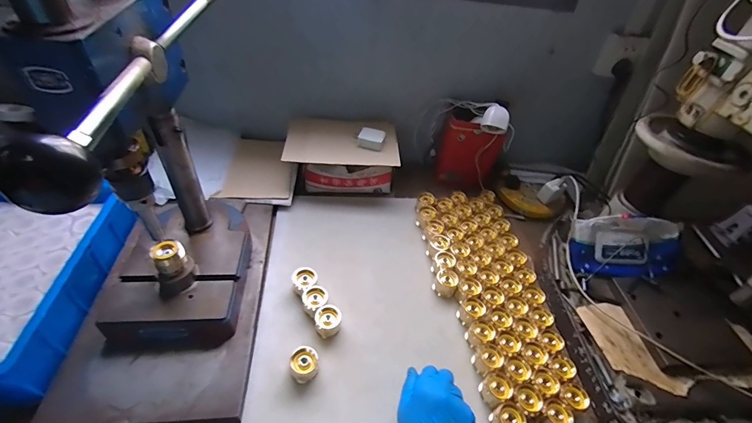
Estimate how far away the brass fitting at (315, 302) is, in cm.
59.7
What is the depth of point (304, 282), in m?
0.602
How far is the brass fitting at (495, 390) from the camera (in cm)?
53.0
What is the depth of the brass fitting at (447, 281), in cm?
66.0
